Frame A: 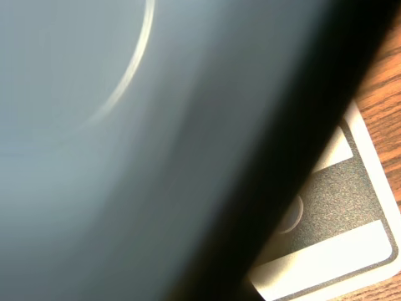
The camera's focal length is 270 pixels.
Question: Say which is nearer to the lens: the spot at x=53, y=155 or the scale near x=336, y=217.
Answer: The scale near x=336, y=217.

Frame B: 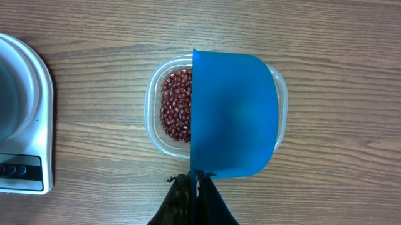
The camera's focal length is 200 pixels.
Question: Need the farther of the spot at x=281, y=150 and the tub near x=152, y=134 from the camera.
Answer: The spot at x=281, y=150.

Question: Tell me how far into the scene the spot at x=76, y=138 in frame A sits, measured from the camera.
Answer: ~11.6 cm.

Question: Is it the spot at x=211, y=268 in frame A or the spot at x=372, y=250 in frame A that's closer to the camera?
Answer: The spot at x=372, y=250 in frame A.

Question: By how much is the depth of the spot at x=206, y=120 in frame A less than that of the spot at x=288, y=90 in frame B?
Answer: 19.0 cm.

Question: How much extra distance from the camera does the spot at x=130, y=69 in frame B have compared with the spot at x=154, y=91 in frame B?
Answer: ~6.5 cm.

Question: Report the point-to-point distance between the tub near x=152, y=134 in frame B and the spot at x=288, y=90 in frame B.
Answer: ~20.7 cm.

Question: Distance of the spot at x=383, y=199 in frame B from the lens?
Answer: ~32.1 cm.

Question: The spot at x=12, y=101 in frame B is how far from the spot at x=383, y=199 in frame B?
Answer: ~53.7 cm.

